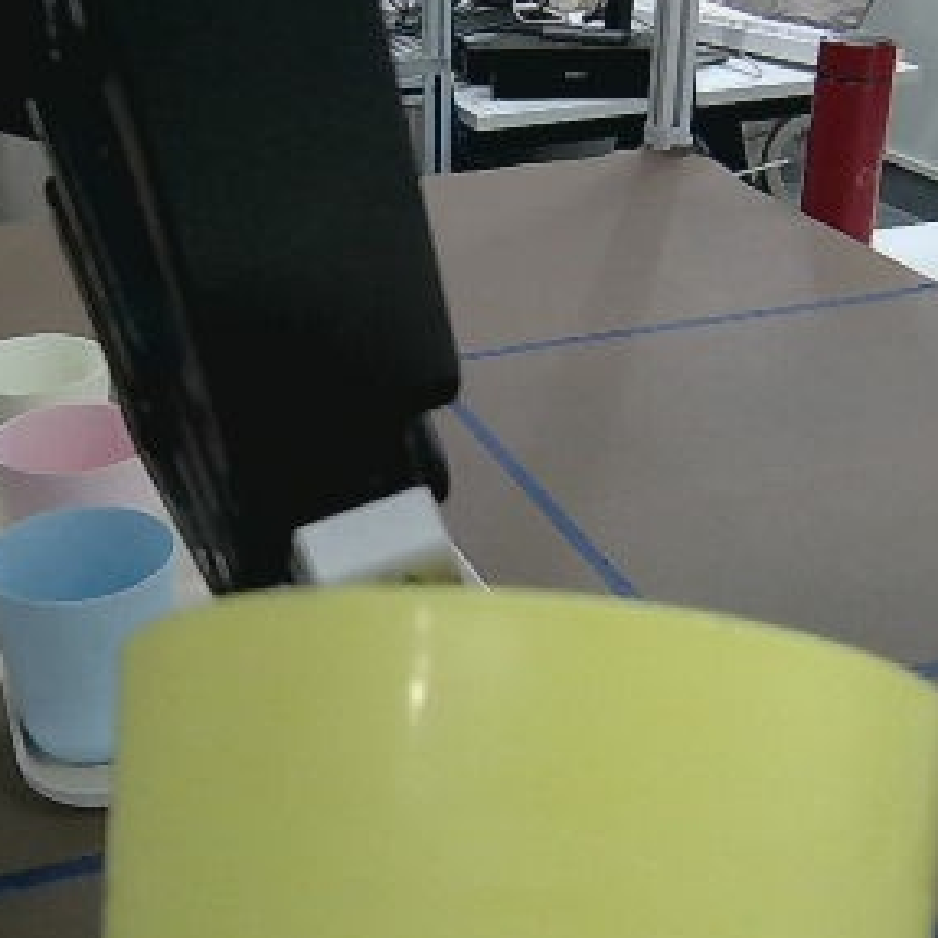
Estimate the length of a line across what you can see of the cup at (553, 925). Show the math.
Real size ~ 8.1 cm
Edges: (104, 911), (931, 937)
Size in pixels = sqrt((931 - 104)**2 + (937 - 911)**2) = 827 px
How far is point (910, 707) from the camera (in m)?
0.147
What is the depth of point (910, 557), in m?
0.745
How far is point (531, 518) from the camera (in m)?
0.789
